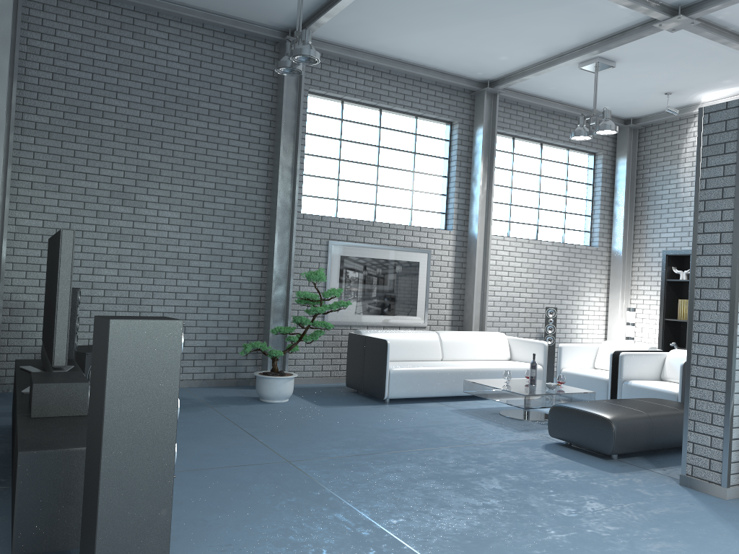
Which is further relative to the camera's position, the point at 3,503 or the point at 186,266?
the point at 186,266

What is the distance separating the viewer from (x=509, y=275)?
9.08 meters

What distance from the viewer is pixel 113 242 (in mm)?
6513

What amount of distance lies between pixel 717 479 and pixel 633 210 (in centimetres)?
659

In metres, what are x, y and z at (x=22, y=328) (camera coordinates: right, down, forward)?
(-3.32, 0.49, 6.12)

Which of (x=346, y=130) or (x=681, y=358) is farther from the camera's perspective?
(x=346, y=130)

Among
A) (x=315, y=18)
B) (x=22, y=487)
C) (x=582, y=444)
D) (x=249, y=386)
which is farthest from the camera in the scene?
(x=249, y=386)

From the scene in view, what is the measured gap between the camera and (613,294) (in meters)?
9.88

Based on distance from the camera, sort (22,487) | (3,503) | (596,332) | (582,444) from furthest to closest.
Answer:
(596,332) > (582,444) > (3,503) > (22,487)

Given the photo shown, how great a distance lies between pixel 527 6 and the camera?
622cm

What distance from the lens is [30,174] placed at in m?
6.14

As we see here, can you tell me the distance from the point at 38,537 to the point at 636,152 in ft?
31.7

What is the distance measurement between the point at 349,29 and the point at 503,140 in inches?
125

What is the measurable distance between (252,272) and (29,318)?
7.43 feet

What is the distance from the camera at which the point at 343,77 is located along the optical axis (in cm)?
776

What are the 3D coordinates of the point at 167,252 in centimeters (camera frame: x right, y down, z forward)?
(-214, -26, 677)

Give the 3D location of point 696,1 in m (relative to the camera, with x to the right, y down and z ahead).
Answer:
(3.02, -2.55, 5.92)

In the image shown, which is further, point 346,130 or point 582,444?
point 346,130

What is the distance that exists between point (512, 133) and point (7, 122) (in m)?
6.35

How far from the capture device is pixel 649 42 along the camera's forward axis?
272 inches

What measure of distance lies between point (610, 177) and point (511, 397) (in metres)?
5.22

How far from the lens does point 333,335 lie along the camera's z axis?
7737 millimetres

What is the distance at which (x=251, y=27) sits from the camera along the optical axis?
6.97 meters
